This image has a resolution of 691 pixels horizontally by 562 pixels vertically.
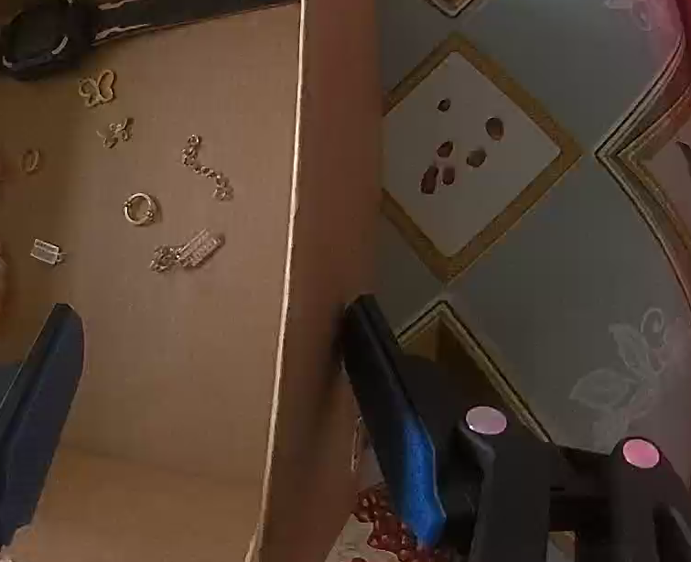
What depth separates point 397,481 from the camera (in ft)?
0.288

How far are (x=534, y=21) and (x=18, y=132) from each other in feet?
0.778

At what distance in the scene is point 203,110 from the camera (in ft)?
0.708

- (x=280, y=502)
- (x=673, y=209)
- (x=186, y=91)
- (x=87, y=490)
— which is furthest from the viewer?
(x=186, y=91)

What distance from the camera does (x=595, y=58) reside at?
189 millimetres

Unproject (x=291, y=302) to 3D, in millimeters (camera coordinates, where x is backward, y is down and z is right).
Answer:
(-92, 4, -9)

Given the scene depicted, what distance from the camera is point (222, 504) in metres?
0.175

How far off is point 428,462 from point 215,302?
142mm

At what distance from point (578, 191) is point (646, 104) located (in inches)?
1.89

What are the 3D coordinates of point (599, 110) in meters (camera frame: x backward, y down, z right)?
(-0.188, -0.057, 0.098)

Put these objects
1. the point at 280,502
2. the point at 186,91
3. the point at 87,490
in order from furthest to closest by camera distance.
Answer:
the point at 186,91, the point at 87,490, the point at 280,502

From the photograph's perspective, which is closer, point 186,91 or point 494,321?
point 494,321

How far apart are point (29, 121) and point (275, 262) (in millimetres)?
142

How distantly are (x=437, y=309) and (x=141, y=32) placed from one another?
17.5 cm

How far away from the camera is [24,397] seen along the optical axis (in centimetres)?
7.8

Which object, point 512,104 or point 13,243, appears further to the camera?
point 13,243

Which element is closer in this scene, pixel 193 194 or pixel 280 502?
pixel 280 502

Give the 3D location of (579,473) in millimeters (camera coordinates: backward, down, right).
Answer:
(-80, 31, 38)

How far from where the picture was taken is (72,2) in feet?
0.717

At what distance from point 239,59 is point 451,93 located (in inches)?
3.48

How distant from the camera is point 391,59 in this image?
20.5cm

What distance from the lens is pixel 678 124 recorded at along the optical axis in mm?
192

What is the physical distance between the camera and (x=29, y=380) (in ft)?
0.270
